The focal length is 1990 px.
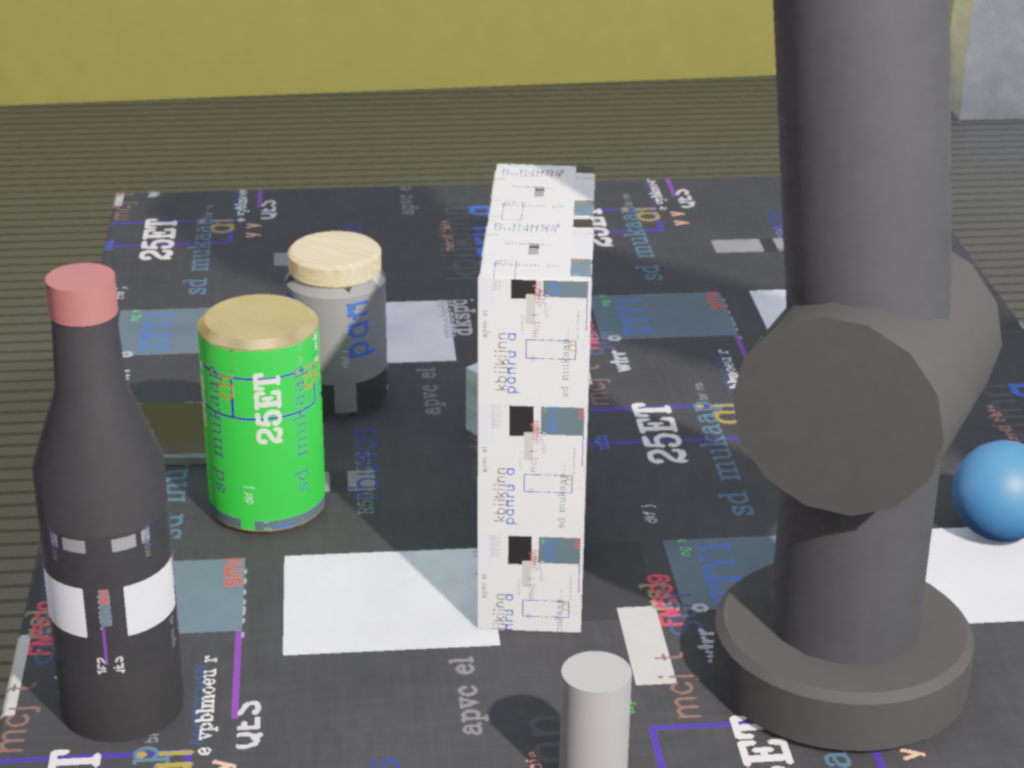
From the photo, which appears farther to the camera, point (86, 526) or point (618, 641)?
point (618, 641)

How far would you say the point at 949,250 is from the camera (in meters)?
0.88

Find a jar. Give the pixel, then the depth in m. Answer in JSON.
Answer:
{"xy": [344, 316], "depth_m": 1.207}

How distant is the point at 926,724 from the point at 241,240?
28.56 inches

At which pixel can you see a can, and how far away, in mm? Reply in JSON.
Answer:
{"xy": [262, 412], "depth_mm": 1080}

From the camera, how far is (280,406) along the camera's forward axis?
108.2 centimetres

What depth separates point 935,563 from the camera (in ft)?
3.61

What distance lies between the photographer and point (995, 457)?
3.596ft

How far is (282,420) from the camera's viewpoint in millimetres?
1086

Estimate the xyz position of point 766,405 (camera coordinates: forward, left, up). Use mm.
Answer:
(894, -115, -10)

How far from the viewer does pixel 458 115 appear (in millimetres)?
4055

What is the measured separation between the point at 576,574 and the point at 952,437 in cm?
21.9

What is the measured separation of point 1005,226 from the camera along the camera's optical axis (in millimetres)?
3563

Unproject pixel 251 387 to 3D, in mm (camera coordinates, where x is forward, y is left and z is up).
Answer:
(1073, 141, -2)

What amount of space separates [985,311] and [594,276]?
53.9 cm

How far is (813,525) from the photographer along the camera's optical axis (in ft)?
3.05

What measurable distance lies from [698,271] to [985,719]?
1.778 feet

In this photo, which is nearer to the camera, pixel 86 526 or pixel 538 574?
pixel 86 526

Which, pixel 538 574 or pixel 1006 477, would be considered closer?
pixel 538 574
